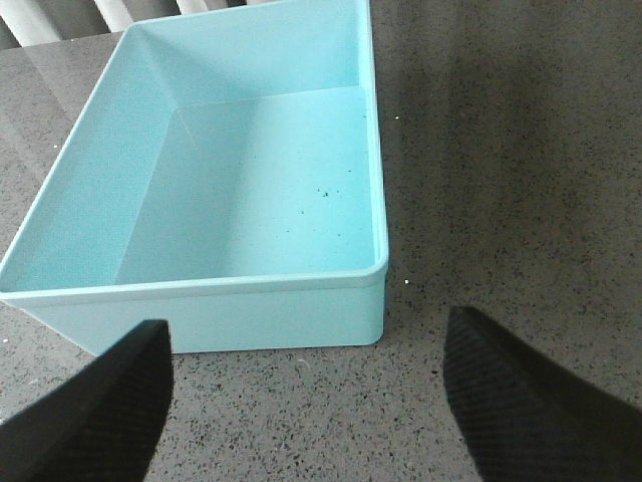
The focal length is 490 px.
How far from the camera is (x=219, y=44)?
1.644 ft

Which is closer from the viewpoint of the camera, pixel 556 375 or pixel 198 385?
pixel 556 375

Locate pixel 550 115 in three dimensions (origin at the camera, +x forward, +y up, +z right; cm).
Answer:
(45.4, 9.4, 20.9)

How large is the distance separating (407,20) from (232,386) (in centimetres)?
46.7

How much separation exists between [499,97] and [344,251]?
230 millimetres

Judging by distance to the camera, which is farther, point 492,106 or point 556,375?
point 492,106

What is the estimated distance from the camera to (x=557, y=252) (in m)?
0.36

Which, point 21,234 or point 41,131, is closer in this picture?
point 21,234

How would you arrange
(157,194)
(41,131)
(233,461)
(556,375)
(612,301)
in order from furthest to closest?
(41,131) > (157,194) > (612,301) > (233,461) > (556,375)

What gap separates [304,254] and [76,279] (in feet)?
0.56

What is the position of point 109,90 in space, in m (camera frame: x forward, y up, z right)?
(0.437, 0.113, -0.187)

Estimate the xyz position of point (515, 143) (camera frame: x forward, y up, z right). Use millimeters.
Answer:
(441, 67, 172)

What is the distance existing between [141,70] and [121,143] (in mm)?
95

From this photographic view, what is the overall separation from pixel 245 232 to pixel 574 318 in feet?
0.84

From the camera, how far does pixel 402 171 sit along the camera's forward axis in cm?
44.2

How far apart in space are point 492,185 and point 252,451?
27.5cm

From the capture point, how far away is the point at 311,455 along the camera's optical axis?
0.30 metres

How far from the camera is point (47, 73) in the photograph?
667 mm

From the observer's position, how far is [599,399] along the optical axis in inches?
2.94

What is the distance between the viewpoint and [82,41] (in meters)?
0.71

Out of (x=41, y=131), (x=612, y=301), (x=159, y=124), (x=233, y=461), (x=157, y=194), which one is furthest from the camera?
(x=41, y=131)

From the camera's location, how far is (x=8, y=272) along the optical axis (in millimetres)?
306

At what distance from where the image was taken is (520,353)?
0.288 feet
